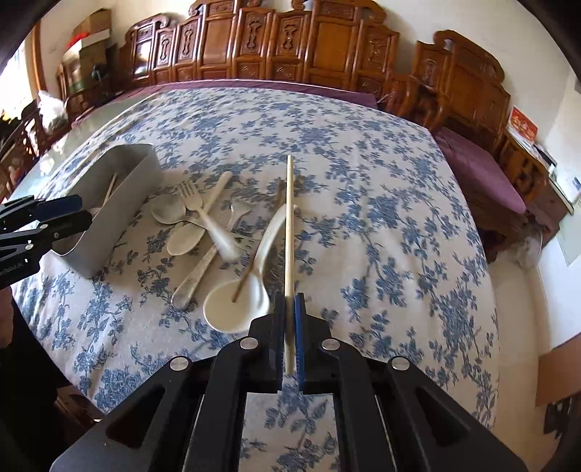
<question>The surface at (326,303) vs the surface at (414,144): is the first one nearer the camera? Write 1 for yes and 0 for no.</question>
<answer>1</answer>
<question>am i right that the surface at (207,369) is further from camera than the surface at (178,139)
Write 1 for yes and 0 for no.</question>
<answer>0</answer>
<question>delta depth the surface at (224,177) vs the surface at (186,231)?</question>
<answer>Approximately 52 mm.</answer>
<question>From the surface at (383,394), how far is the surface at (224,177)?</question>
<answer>~296 mm</answer>
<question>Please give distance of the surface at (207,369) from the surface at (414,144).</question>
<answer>I'd say 572 mm.</answer>
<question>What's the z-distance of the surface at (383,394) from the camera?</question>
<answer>Approximately 61 mm.</answer>
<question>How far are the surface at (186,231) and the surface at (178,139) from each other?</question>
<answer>They're about 257 mm apart.</answer>
